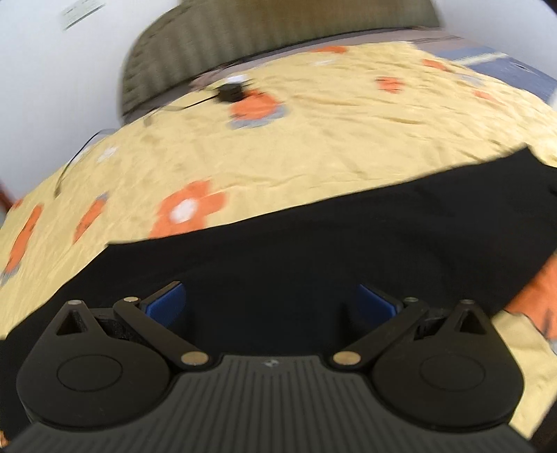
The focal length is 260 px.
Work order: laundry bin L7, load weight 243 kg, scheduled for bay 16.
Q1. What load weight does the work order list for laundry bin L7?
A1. 243 kg

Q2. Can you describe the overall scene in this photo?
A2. A dark piece of clothing lies across a pale yellow bed cover with orange flowers. A small black object with a thin cord rests farther back, near a greyish padded headboard. Two black gripper jaws with blue parts reach in at the bottom.

Q3. Along the viewing direction, how far away is the pants seen at (313,244)? Tell me briefly.
A3. Estimated at 19.9 centimetres.

Q4. the green headboard seen at (279,45) further than 200 centimetres from cam
A4. no

Q5. What's the camera depth reading for the bedspread seen at (313,139)? Tell me briefly.
A5. The depth is 30.2 centimetres.

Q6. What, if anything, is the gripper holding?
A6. Nothing; its jaws are open

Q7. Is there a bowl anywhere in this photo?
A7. No, there is no bowl in view.

